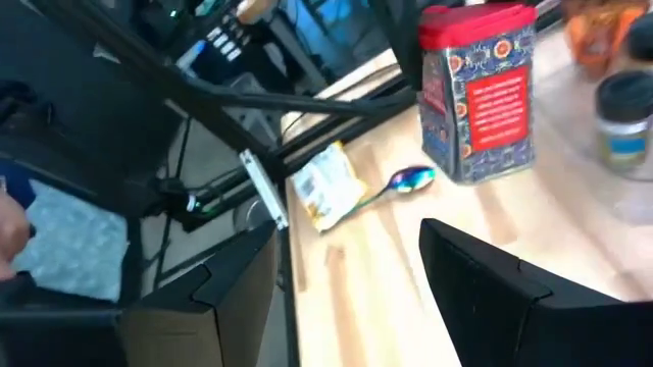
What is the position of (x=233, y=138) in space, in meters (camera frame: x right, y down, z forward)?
(-0.157, -0.074, 0.571)

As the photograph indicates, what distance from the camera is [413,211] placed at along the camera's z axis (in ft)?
1.53

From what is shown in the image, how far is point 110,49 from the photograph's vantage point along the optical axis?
42.0 centimetres

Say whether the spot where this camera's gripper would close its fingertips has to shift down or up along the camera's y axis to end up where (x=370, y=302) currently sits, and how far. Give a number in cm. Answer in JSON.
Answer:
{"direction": "down", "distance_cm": 14.0}

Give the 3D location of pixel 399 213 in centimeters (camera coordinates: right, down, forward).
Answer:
(10.7, 4.6, 47.9)

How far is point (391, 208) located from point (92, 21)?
454mm

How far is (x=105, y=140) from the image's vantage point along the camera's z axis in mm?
2653

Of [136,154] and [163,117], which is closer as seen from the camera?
[136,154]

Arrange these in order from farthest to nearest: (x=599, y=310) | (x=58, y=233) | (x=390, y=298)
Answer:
1. (x=58, y=233)
2. (x=390, y=298)
3. (x=599, y=310)

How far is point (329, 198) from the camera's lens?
0.52m

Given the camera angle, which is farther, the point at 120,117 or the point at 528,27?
the point at 120,117

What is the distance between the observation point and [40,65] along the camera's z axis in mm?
2337

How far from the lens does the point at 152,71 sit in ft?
1.49

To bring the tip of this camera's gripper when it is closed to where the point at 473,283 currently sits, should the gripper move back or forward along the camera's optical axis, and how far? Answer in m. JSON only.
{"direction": "back", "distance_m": 0.025}

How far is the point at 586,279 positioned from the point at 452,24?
0.31 meters

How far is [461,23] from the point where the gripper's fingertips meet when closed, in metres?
0.11

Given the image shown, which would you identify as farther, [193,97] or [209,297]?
[193,97]

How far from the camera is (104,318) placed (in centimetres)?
3.5

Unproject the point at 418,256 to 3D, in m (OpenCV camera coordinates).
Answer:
(0.122, 0.097, 0.430)

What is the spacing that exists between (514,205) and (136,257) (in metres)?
2.56

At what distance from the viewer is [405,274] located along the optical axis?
427 millimetres

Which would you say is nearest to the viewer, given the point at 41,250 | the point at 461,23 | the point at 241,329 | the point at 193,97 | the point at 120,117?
the point at 241,329

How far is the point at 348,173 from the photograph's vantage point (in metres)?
0.53

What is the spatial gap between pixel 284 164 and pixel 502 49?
0.53 metres

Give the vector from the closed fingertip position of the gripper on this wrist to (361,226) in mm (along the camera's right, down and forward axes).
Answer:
(45, 50, 393)

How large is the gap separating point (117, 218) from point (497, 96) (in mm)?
2855

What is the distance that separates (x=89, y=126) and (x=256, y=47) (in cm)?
176.4
